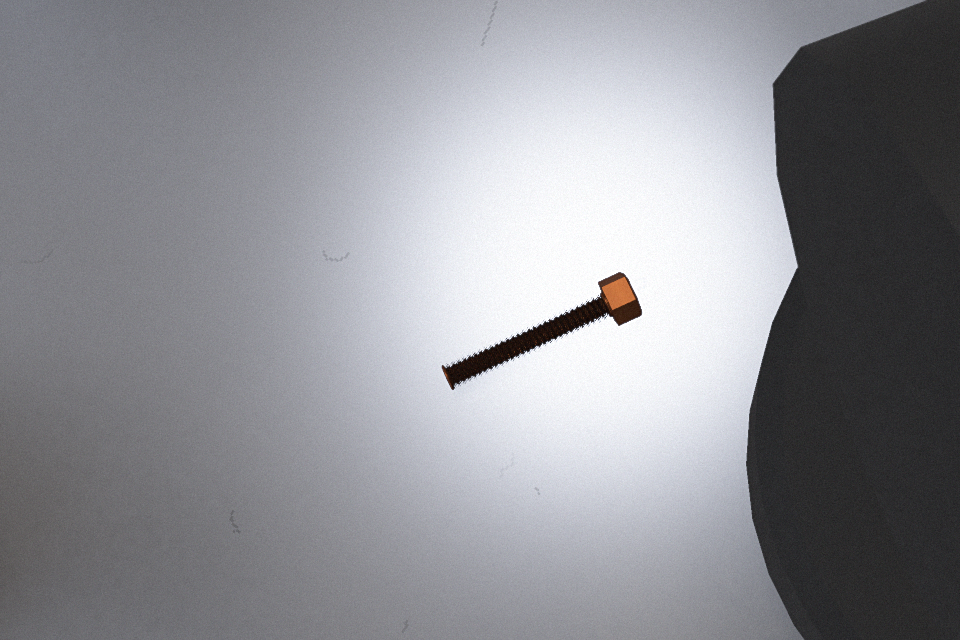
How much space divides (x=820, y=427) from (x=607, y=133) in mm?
78

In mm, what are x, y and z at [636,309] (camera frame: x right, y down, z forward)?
(27, -2, 275)

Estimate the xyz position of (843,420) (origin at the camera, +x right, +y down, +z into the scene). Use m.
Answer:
(0.055, 0.015, 0.237)

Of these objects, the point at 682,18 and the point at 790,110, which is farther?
the point at 682,18

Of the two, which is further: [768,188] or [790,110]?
[768,188]

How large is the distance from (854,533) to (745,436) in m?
0.04

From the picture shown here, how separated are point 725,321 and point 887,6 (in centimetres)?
6.7

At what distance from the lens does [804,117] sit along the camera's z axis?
0.510 ft

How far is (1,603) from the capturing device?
0.28 meters

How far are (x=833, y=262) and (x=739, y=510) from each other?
0.11 m

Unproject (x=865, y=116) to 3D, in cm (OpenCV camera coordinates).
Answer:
(3.2, -1.7, 13.2)

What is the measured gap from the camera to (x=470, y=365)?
276 mm

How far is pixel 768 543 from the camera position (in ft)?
0.81

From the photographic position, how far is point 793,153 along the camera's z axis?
167 mm

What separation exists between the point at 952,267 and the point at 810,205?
46mm

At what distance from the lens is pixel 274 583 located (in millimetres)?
277

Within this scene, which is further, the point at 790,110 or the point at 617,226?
the point at 617,226

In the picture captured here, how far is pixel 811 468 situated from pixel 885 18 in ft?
0.34

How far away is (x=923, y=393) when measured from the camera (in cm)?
14.8

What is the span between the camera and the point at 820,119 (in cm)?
14.9

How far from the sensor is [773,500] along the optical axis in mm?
238
